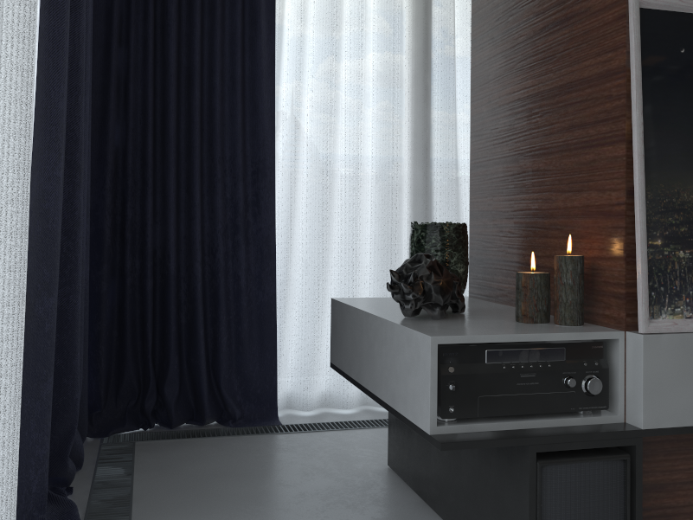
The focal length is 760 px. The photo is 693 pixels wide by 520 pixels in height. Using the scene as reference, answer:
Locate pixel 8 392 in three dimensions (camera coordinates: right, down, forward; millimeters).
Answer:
(-551, 214, 1277)

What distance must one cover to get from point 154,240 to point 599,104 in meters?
1.67

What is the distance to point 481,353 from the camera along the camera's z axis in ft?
4.98

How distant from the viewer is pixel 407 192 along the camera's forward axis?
3.07 metres

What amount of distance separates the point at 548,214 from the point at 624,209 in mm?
312

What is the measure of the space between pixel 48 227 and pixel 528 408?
3.51 ft

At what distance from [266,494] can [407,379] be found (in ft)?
2.29

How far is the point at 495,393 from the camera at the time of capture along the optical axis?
152 centimetres

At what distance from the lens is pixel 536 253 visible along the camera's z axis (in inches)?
66.5

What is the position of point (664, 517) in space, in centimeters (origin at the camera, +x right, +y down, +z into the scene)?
(66, 54, 162)

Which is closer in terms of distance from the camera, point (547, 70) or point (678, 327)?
point (678, 327)

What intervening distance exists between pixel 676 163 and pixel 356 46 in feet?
5.43

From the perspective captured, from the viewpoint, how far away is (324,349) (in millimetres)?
2989

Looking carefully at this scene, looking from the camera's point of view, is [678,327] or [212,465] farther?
[212,465]

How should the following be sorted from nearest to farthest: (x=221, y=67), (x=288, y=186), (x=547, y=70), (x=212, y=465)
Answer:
(x=547, y=70) → (x=212, y=465) → (x=221, y=67) → (x=288, y=186)

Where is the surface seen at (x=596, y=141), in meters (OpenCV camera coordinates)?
(0.55, -0.26, 1.67)

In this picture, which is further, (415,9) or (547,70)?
(415,9)

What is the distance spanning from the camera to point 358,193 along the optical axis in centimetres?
297

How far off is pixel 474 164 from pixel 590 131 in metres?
0.63

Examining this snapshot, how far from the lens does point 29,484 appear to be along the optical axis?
64.4 inches

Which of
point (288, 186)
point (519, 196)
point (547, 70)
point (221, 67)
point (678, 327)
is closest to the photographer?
point (678, 327)

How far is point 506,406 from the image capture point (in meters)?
1.52

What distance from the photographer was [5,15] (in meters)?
1.24
